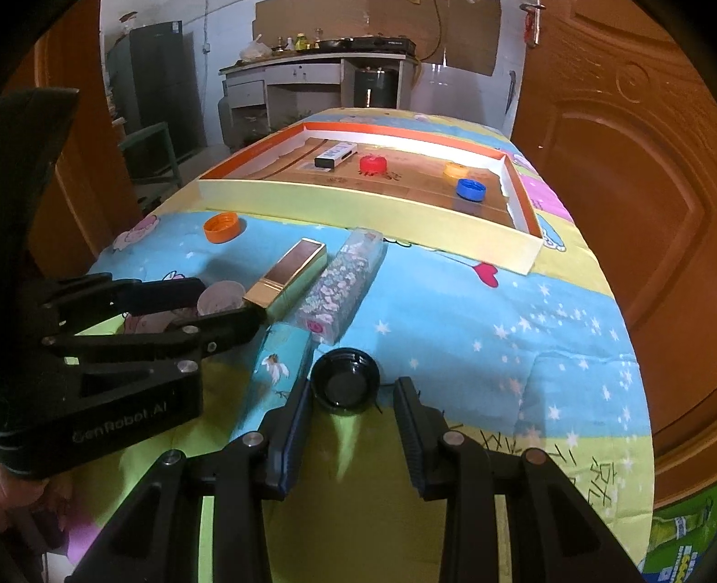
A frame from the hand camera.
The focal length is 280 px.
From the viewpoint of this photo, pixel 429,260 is 19 centimeters away.
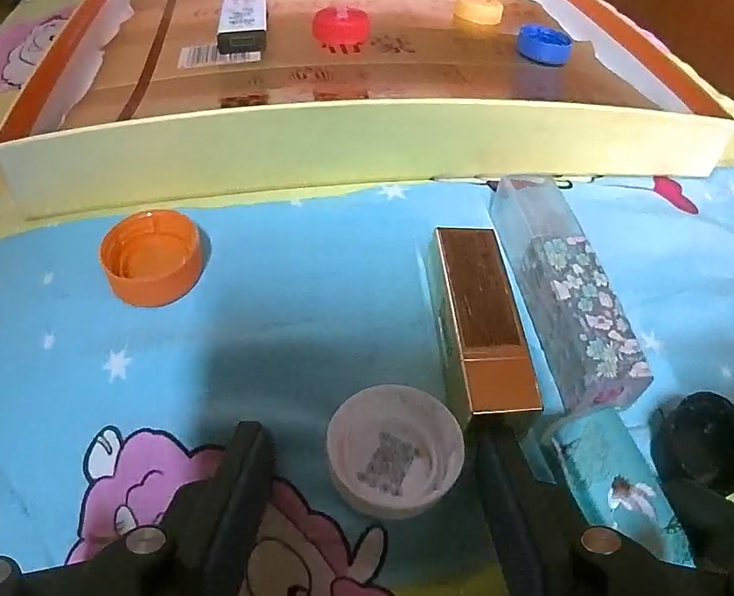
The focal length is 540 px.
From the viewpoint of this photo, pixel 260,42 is 25 centimeters away.
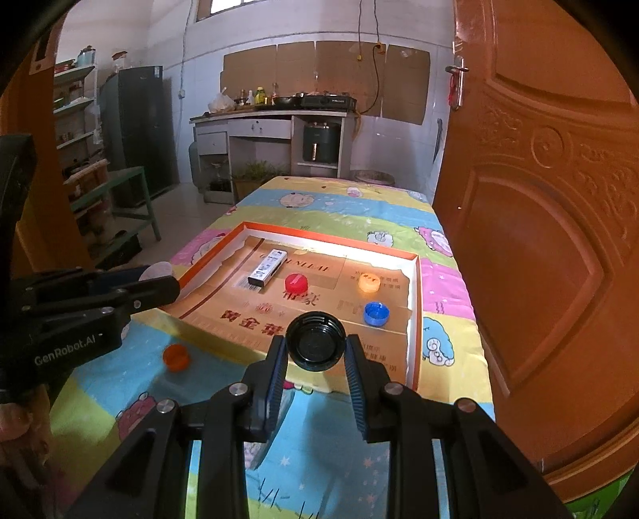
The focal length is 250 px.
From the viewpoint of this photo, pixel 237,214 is 52 centimeters away.
